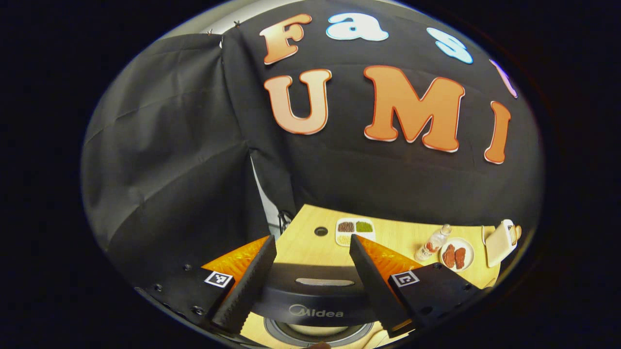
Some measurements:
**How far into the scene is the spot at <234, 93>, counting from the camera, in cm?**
Depth: 68.9 centimetres.

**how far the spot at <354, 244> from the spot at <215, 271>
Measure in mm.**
The distance is about 121 millimetres.

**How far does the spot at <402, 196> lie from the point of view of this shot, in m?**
Depth: 0.567 metres.

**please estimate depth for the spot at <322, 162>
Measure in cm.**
Maybe 70.7 centimetres.

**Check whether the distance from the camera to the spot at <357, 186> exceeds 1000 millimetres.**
No

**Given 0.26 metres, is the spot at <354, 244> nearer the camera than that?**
Yes

